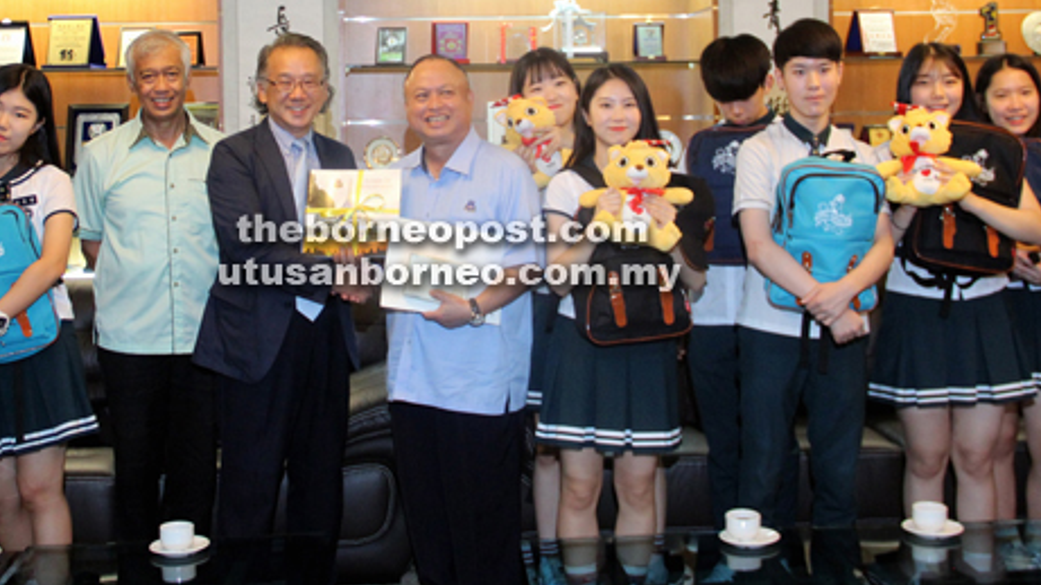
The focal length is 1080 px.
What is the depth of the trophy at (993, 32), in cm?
518.4
